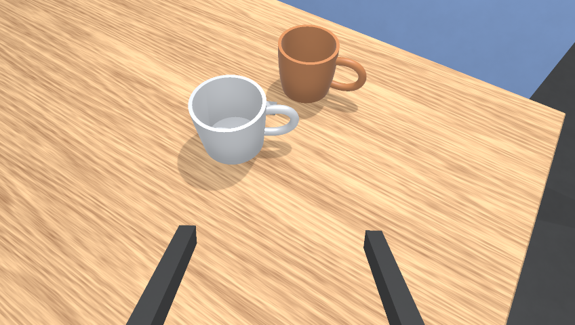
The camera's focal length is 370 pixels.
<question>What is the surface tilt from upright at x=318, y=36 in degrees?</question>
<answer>1</answer>
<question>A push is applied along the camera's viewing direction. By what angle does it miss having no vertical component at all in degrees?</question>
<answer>56</answer>
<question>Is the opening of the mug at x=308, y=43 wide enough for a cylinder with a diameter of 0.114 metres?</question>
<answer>nope</answer>
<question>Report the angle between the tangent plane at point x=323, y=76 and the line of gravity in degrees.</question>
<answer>2</answer>
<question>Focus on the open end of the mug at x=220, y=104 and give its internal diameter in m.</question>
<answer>0.074</answer>
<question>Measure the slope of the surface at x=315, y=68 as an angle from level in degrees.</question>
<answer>89</answer>
